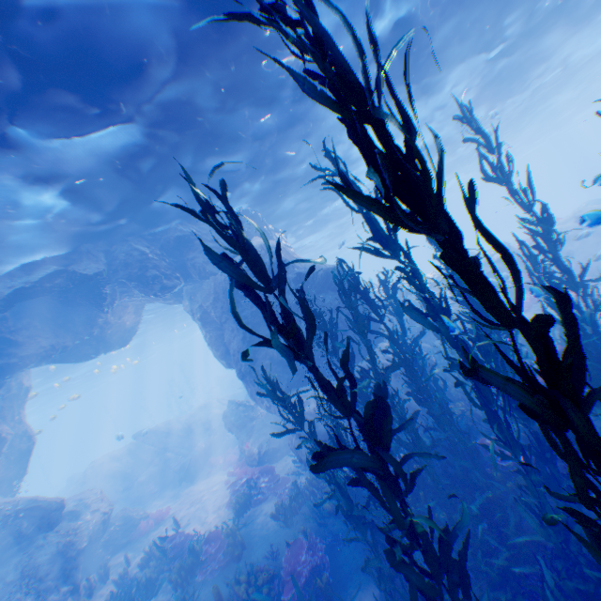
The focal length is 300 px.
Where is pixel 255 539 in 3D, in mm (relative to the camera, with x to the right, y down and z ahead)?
(-1552, 8314, 10453)

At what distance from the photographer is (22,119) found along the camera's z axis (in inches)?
256

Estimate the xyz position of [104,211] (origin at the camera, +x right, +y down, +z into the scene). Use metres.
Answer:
(-7.03, -3.19, 10.79)

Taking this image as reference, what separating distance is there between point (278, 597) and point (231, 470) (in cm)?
951

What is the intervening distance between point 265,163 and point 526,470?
43.5 feet

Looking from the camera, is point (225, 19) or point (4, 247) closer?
point (225, 19)

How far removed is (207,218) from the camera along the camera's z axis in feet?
9.94

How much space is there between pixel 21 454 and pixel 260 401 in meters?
13.1

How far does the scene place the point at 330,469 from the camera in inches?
119

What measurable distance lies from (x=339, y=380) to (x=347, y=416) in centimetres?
65

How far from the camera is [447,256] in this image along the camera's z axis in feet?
6.73

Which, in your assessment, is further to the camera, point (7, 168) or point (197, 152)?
point (197, 152)

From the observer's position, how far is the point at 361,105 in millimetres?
2086

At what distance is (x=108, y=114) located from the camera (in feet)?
24.2

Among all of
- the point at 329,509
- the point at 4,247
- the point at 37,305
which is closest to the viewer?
the point at 329,509

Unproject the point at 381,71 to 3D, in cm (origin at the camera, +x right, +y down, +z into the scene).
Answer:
(56, -156, 205)

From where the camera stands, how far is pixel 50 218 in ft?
31.9

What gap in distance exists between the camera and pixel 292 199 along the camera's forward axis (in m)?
18.9

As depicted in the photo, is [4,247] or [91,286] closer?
[4,247]

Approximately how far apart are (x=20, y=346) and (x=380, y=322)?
14.7 m

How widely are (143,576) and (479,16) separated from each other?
2426 cm

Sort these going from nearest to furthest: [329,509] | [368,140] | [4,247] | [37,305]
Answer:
1. [368,140]
2. [329,509]
3. [4,247]
4. [37,305]

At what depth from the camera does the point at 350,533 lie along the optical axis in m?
8.66
